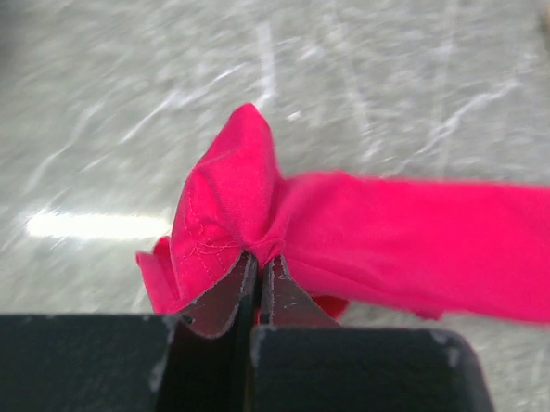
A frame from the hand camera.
Can you tell me whether the point at [241, 81] or the point at [46, 289] is closer to the camera? -> the point at [46, 289]
Estimate how far from the lens the point at [392, 30] is. In centimetres, please. -> roughly 50.6 cm
Depth estimate for the point at [301, 147], please. In centimetres, please. -> roughly 43.8 cm
distance camera the point at [411, 78]
In centimetres, please. -> roughly 50.0 cm
